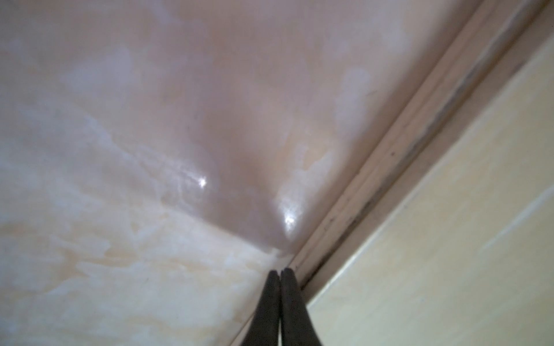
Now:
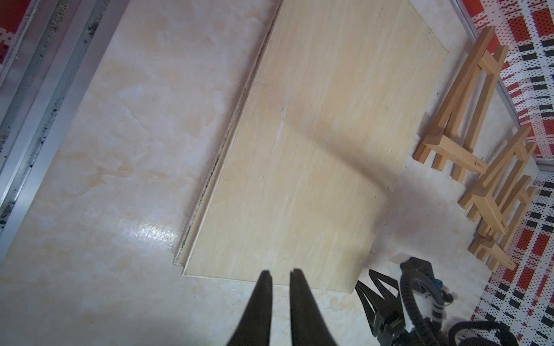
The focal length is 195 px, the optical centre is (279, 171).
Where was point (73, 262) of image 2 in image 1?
out of view
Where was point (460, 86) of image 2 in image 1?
out of view
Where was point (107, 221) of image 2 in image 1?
[102, 324]
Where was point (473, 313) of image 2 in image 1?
out of view
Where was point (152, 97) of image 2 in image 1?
[165, 81]
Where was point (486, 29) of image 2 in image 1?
out of view
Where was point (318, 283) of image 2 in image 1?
out of view
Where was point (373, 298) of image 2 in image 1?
out of view
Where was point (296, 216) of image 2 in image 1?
out of view
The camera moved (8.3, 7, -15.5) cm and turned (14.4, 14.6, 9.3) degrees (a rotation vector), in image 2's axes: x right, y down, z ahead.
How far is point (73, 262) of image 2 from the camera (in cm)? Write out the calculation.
Same point in image 1: out of view, so can't triangulate
Depth ≈ 20.9 cm
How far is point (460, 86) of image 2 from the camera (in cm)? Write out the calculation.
Same point in image 1: out of view, so can't triangulate
Depth ≈ 37.6 cm
